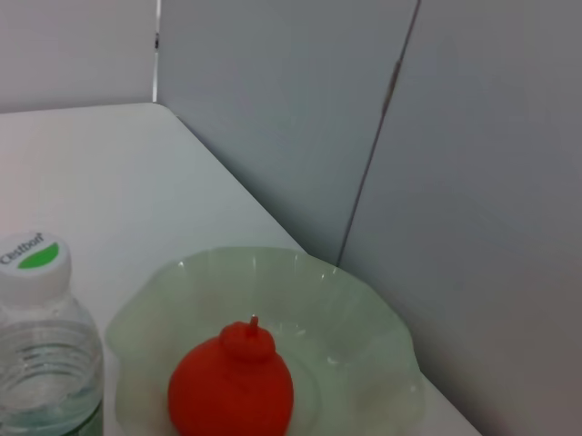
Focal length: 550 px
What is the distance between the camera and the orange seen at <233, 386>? 347mm
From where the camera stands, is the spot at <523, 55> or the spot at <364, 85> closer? the spot at <523, 55>
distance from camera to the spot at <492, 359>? 436mm
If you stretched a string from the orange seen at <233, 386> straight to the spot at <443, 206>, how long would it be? 220mm
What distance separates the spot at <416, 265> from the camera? 484mm
